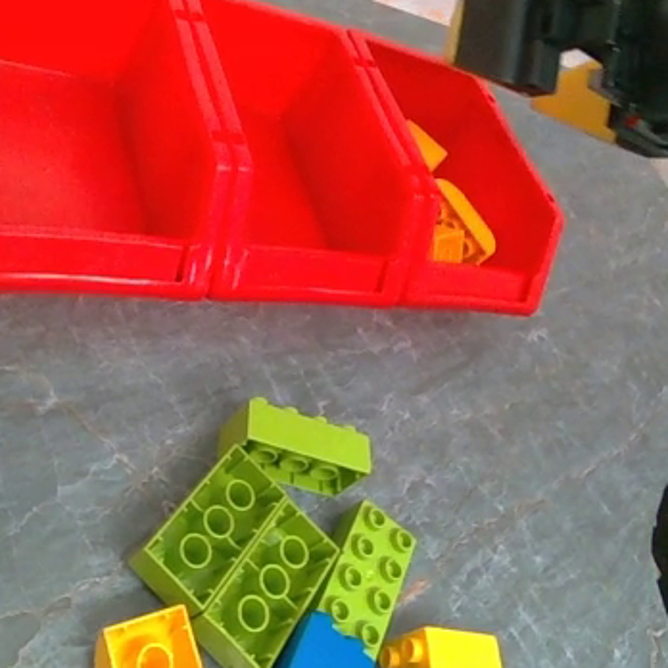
Input: Looking at the image, is the blue brick situated on the gripper's left or right?
Output: right
Input: Given the wrist camera frame, should the end effector be moved up or down to point directly at the blue brick?
Output: down
Input: How far from the camera would you say the blue brick is? Report lengths in cm. Roughly is fine.
Output: 28 cm
